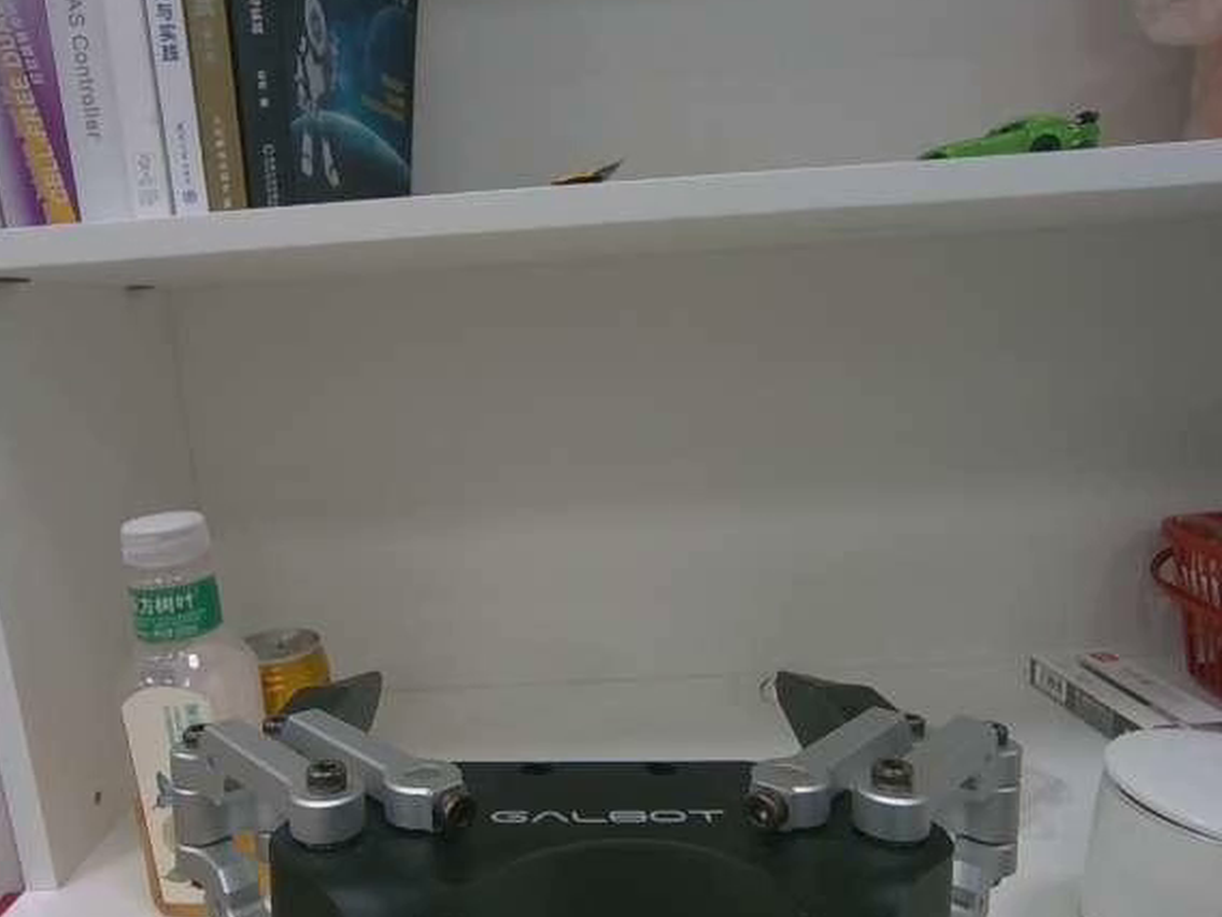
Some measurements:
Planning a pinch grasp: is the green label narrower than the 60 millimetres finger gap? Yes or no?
Yes.
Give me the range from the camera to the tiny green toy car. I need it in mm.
404 millimetres.
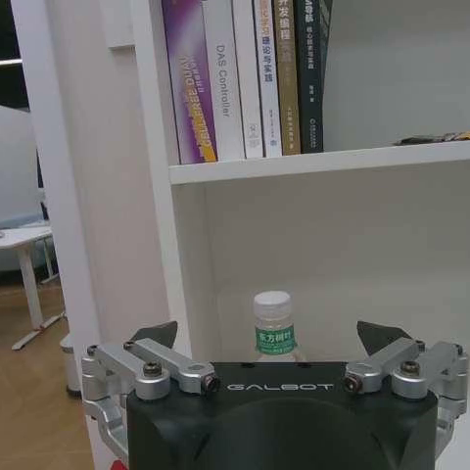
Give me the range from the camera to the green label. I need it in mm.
396 millimetres.
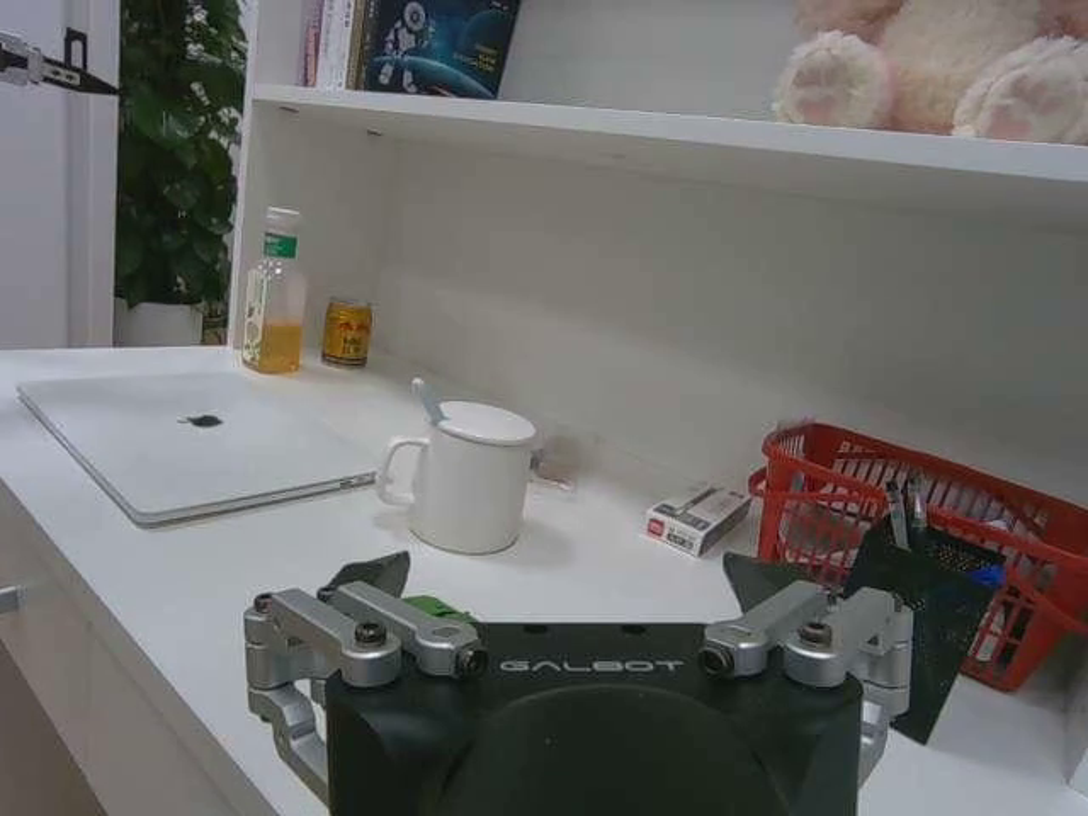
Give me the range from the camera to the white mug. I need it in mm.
497 millimetres.
